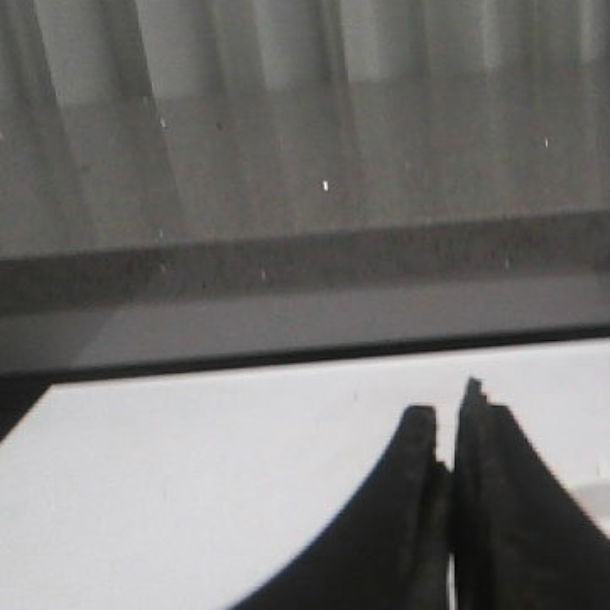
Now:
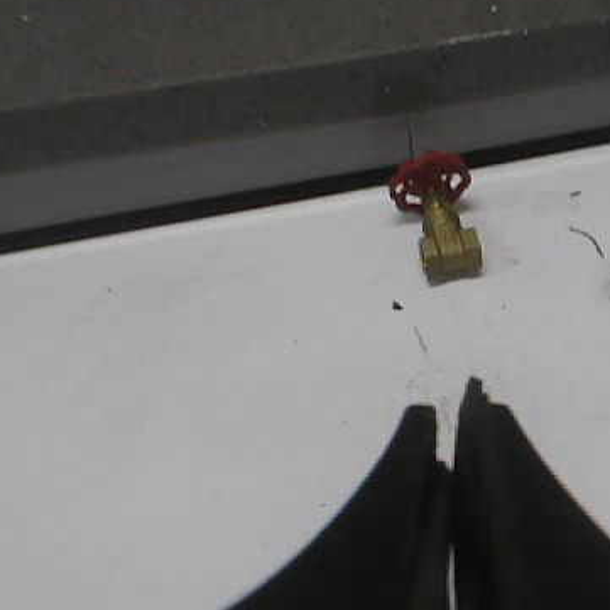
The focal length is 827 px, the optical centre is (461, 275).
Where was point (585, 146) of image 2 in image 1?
out of view
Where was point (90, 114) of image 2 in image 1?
[369, 243]
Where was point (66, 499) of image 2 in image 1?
[301, 548]
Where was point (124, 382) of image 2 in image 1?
[361, 464]
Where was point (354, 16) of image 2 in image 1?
[596, 185]
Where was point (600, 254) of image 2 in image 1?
out of view
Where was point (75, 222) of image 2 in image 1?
[334, 345]
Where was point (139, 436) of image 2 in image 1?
hidden
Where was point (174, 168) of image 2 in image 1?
[426, 301]
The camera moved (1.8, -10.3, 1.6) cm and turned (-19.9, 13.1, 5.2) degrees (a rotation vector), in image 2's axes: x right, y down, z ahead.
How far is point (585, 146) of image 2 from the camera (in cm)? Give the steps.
In image 1: out of view, so can't triangulate
Depth ≈ 58.1 cm
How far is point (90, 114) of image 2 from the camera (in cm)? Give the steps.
In image 1: (369, 243)
Lens distortion: small
Corrected for the turn = (369, 243) rotated by (19.9, -13.1, -5.2) degrees = (134, -53)
Disparity in y = -53 - 114 = -167 px
Pixels from centre = -53 - 275 = -328 px
Depth = (focal length × move down - pixels from centre × move ahead) / disparity = (827 × (-10.3) - (-328) × 1.6) / (-167) = (-8518.1 - (-524.8)) / (-167) = -7993.3 / (-167) = 47.9 cm
